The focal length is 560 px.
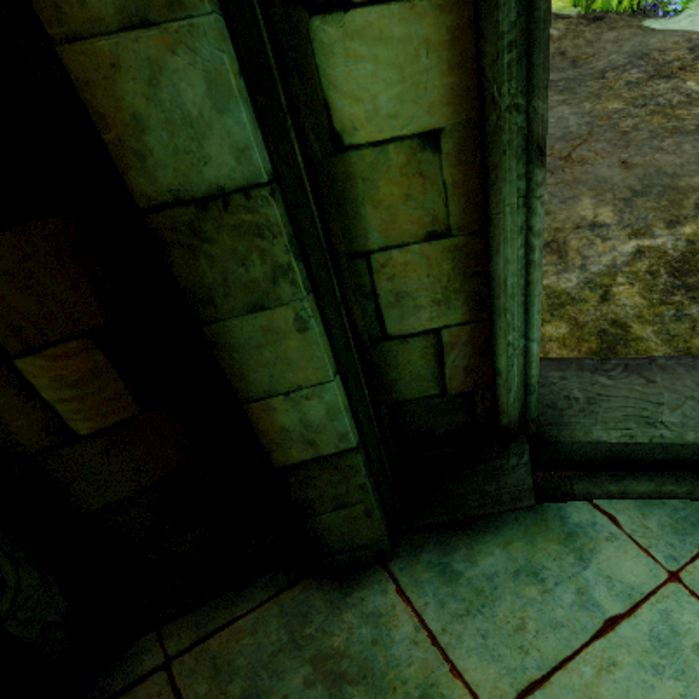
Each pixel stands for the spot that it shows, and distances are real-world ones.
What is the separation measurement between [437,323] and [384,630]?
1.49 meters

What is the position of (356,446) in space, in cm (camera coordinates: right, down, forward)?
(4, 41, 226)

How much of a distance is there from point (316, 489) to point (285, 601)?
824 mm

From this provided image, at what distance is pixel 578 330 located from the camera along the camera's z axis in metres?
3.98

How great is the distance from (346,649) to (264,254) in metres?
1.88

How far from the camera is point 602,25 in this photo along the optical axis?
8.49 meters

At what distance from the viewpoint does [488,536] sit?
9.11 ft

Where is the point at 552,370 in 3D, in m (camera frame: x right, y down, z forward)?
(1.25, 0.13, 3.27)

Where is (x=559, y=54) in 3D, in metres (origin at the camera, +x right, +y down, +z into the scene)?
(3.02, -4.09, 8.16)

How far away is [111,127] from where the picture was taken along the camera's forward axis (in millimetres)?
1492

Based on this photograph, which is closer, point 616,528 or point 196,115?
point 196,115

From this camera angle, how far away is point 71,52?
140 centimetres

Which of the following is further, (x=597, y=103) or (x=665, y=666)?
(x=597, y=103)

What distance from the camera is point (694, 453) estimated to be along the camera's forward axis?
8.89 feet

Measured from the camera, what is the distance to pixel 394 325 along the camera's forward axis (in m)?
2.41

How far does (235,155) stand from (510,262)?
44.9 inches

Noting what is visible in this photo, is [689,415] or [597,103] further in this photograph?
[597,103]

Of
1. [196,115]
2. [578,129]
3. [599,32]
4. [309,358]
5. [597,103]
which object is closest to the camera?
[196,115]

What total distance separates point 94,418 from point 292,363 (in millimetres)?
946

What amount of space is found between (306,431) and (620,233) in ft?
12.7

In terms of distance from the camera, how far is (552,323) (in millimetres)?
4102

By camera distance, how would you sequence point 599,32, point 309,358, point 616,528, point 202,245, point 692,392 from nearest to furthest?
point 202,245 < point 309,358 < point 616,528 < point 692,392 < point 599,32

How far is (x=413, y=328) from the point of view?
2.43 metres
